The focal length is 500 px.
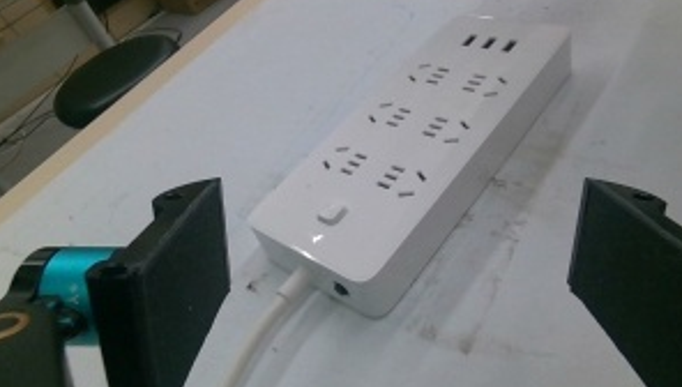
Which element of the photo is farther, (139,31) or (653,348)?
(139,31)

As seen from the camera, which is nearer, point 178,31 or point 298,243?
point 298,243

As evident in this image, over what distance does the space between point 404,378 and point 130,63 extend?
1135 mm

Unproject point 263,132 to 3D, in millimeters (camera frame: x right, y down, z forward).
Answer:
(-57, -45, 375)

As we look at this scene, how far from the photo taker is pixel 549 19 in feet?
1.218

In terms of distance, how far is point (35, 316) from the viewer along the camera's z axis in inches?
2.62

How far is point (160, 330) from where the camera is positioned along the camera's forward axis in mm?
77

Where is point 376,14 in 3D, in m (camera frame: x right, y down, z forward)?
(0.033, -0.162, 0.456)

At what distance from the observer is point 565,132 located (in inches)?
11.19

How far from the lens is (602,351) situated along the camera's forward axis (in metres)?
0.194

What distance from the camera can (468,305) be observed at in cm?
22.5

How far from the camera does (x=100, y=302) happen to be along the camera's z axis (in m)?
0.072

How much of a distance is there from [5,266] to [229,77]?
0.750 ft

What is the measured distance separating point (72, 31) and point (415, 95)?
6.218 feet

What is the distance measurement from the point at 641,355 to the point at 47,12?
2.190 metres

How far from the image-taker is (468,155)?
9.92 inches

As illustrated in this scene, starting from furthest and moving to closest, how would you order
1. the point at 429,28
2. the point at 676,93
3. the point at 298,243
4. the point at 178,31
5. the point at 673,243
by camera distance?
the point at 178,31 → the point at 429,28 → the point at 676,93 → the point at 298,243 → the point at 673,243
